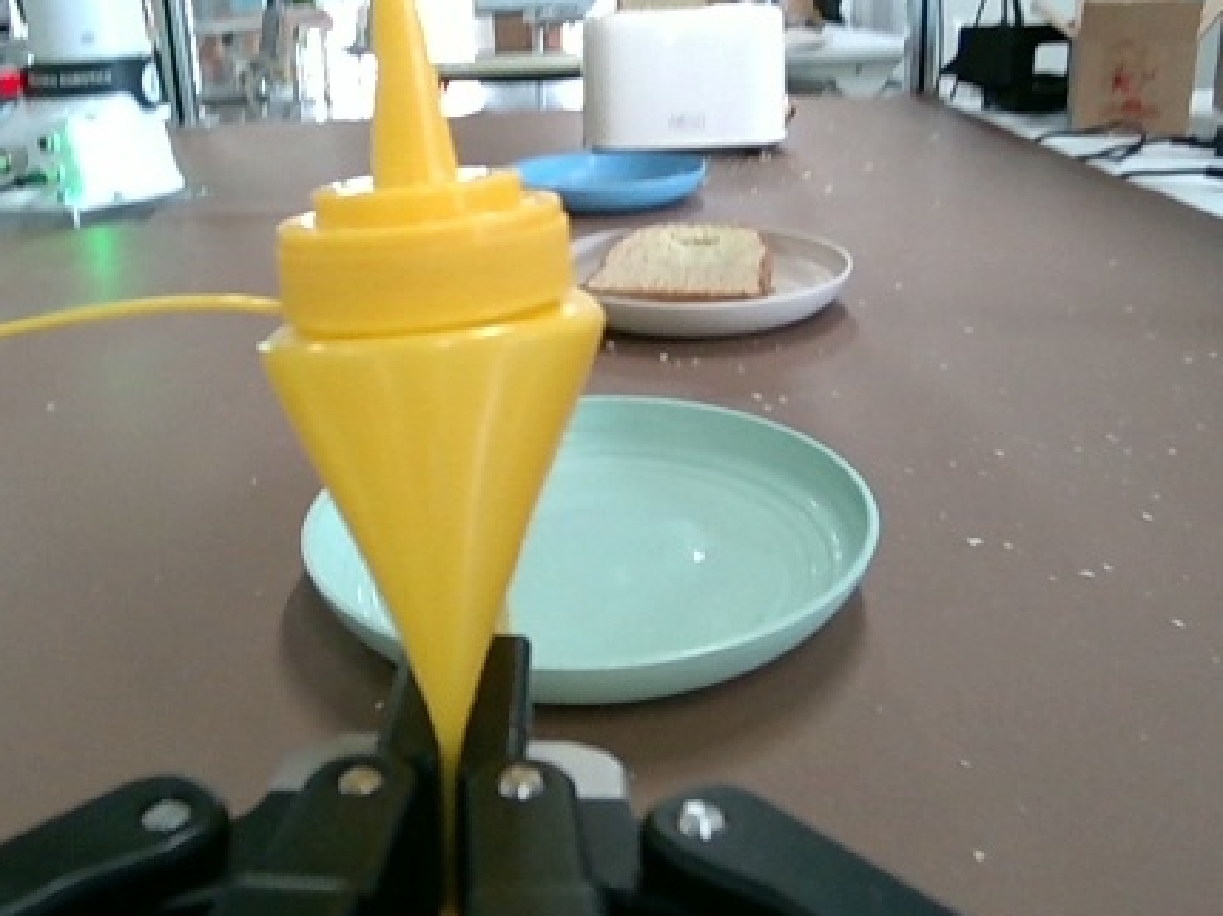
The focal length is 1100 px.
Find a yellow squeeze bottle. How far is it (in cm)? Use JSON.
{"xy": [430, 354], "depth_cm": 13.0}
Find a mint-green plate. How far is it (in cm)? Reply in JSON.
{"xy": [701, 536], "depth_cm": 40.3}
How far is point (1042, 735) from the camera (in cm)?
29.9
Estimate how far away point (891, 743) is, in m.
0.299
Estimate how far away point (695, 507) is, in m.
0.424
